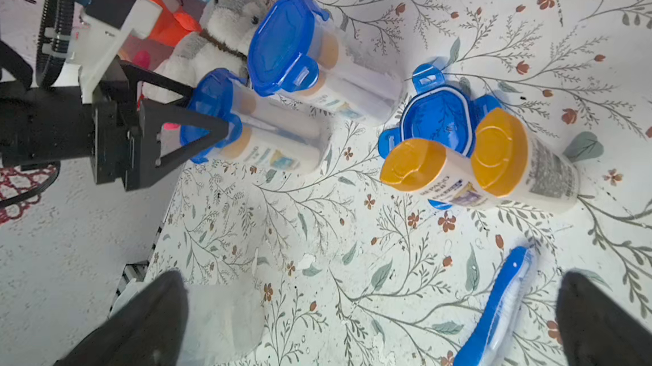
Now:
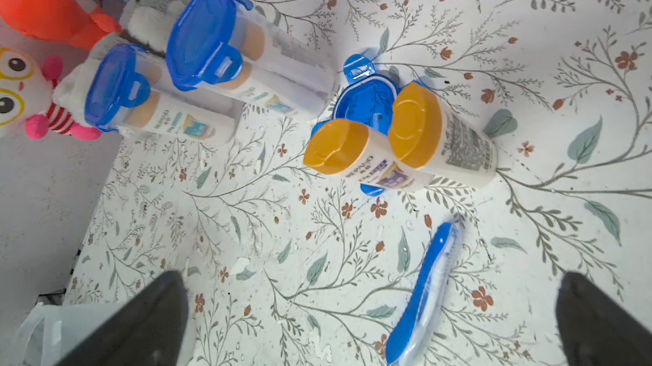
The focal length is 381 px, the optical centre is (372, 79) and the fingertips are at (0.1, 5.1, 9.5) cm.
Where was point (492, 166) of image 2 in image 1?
[574, 193]
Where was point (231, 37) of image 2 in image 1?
[309, 48]
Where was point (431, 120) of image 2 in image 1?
[518, 149]
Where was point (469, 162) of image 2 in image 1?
[551, 190]
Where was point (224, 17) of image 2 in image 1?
[302, 28]
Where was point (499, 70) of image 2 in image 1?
[583, 89]
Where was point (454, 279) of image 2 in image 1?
[527, 305]
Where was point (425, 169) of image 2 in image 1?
[507, 197]
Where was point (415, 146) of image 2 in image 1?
[500, 175]
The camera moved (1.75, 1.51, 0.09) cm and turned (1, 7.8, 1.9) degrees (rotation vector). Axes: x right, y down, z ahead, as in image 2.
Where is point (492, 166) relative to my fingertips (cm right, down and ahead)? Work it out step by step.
Match in image 1: (574, 193)
Lens distortion: small
Corrected for the turn = (574, 193) rotated by (-1, -7.8, -1.9) degrees = (516, 188)
Parallax in x = 516 - 492 = 24 px
Pixels from centre = 516 - 372 = 144 px
Depth = (focal length * move right - pixels from centre * move ahead) / parallax = (381 * 1.75 - 144 * 0.09) / 24 = (666.75 - 12.96) / 24 = 653.79 / 24 = 27.2 cm
Right of the camera ≈ 8.6 cm
Down from the camera ≈ 5.8 cm
From the fingertips = (right, down, depth) - fingertips = (8.6, 5.8, 27.2) - (0.1, 5.1, 9.5) = (8.5, 0.7, 17.7) cm
Between the fingers? no
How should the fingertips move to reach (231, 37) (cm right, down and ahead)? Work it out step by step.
Match in image 1: (309, 48)
Lens distortion: small
Corrected for the turn = (309, 48) rotated by (-1, -7.8, -1.9) degrees = (253, 57)
Parallax in x = 253 - 231 = 22 px
Pixels from centre = 253 - 372 = -119 px
Depth = (focal length * move right - pixels from centre * move ahead) / parallax = (381 * 1.75 - (-119) * 0.09) / 22 = (666.75 - (-10.71)) / 22 = 677.46 / 22 = 30.8 cm
Right of the camera ≈ -11.4 cm
Down from the camera ≈ -3.2 cm
From the fingertips = (right, down, depth) - fingertips = (-11.4, -3.2, 30.8) - (0.1, 5.1, 9.5) = (-11.5, -8.3, 21.3) cm
Between the fingers? no
